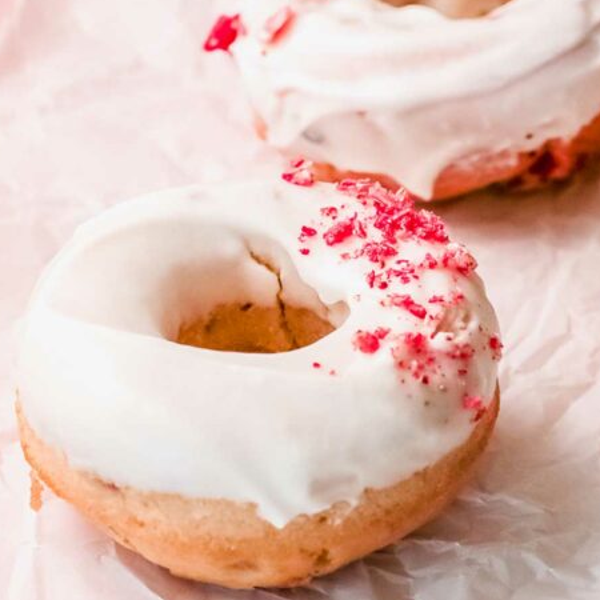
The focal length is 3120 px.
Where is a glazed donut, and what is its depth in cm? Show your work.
Position in the image: (258, 375)
Edges: (18, 395), (498, 356)
Size in pixels = sqrt((498 - 18)^2 + (395 - 356)^2) = 482 px
True size ≈ 7.9 cm
Depth = focal length * true size / size in pixels = 3120 * 7.9 / 482 = 51.1 cm
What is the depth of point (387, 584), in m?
0.523
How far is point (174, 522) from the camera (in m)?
0.506
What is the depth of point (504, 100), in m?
0.581
